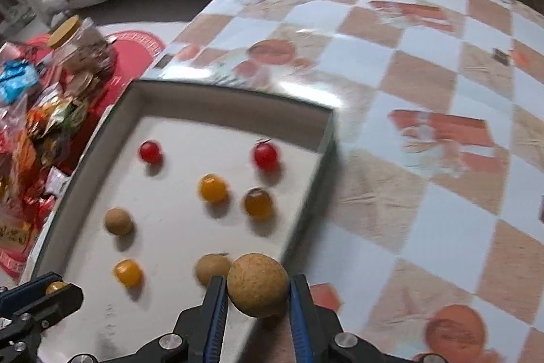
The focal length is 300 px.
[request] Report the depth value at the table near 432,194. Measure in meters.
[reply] Along the camera's viewing axis, the table near 432,194 is 0.190 meters out.
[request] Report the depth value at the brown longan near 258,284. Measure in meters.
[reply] Along the camera's viewing axis, the brown longan near 258,284 is 0.111 meters out.
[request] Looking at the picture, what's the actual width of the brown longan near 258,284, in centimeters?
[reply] Width-wise, the brown longan near 258,284 comes in at 2.5 centimeters.
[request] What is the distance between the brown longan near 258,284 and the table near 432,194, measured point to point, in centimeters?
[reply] The Euclidean distance from the brown longan near 258,284 to the table near 432,194 measures 15.6 centimeters.
